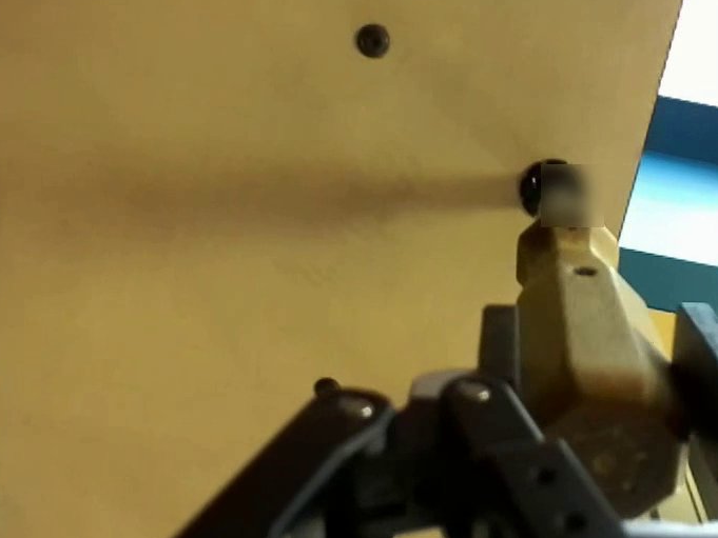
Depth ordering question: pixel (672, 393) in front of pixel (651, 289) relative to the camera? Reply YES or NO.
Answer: YES
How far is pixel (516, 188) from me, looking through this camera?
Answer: It's about 33.5 centimeters away.
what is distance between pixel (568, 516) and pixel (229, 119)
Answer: Somewhere around 29.0 centimeters.
